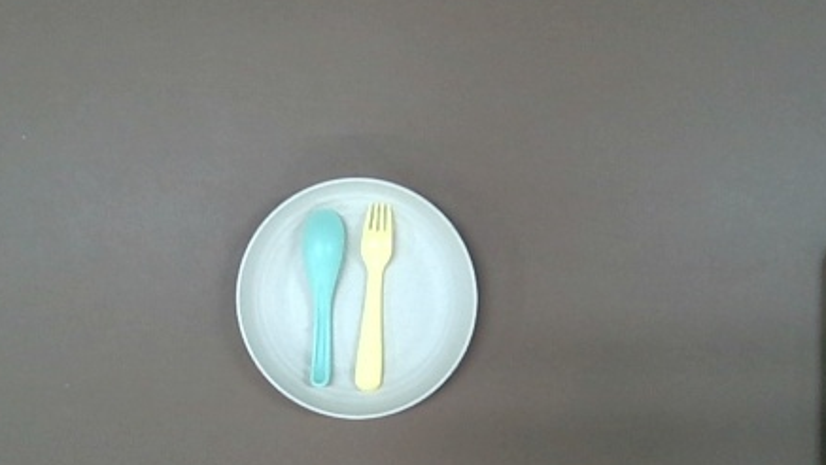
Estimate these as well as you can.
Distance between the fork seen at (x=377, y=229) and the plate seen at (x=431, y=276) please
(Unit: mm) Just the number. 61
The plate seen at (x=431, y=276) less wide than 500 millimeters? yes
